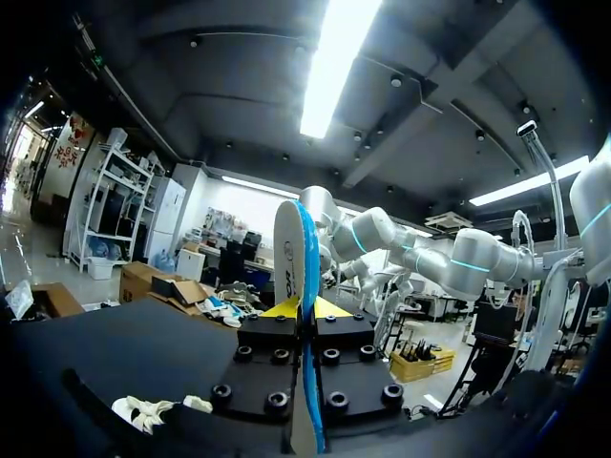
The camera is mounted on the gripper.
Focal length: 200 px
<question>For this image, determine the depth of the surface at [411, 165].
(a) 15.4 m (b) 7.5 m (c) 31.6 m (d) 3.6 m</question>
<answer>d</answer>
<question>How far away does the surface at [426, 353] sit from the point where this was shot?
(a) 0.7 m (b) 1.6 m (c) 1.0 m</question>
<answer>b</answer>
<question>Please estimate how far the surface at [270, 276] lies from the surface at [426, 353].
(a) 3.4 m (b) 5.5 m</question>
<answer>a</answer>
